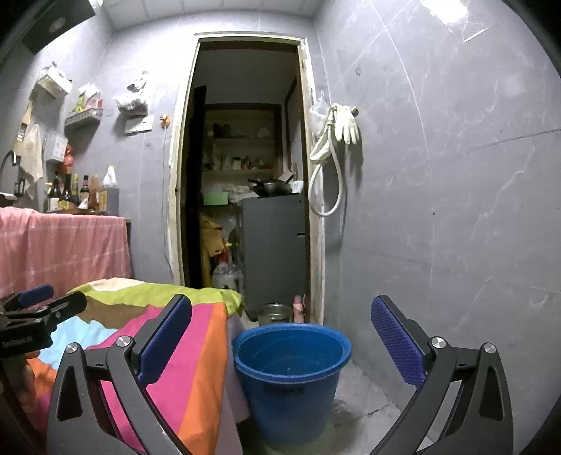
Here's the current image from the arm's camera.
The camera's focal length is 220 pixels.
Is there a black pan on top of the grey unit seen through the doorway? Yes, there is.
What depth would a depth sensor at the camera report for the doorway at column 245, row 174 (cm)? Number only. 226.5
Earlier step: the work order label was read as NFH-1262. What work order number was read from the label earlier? NFH-1262
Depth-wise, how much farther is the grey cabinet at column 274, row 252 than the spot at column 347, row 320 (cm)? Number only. 40.7
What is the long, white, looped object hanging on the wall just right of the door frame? It is a hose.
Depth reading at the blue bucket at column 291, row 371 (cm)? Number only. 53.7
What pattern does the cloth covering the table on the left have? Wide multicoloured stripes
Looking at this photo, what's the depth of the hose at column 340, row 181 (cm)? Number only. 94.9
